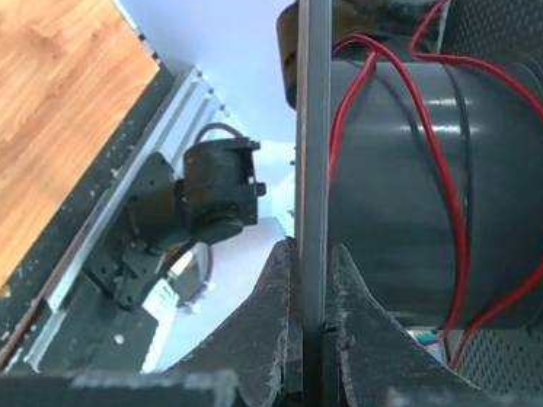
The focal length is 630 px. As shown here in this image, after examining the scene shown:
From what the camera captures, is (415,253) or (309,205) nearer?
(309,205)

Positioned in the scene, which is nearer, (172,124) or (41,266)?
(41,266)

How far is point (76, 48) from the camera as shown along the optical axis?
68.5 centimetres

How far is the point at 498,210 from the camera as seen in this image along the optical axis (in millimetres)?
147

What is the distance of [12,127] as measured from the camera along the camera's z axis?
0.569m

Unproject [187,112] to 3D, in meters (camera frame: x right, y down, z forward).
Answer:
(-0.110, -0.121, 0.838)

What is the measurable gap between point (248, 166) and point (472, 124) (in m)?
0.449

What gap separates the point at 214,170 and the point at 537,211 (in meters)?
0.457

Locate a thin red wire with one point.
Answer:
[454, 198]

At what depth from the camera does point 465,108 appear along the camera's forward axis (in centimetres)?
15.3

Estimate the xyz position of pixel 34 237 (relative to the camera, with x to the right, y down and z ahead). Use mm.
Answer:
(-200, 28, 552)

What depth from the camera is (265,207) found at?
0.597 meters

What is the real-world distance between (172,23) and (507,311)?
2.568 ft

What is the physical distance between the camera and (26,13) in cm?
63.0

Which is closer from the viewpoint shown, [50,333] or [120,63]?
[50,333]

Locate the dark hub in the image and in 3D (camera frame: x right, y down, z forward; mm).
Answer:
[389, 182], at (28, -5, 148)

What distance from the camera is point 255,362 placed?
79 mm

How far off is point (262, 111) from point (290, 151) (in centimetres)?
32.9

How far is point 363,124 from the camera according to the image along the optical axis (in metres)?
0.151
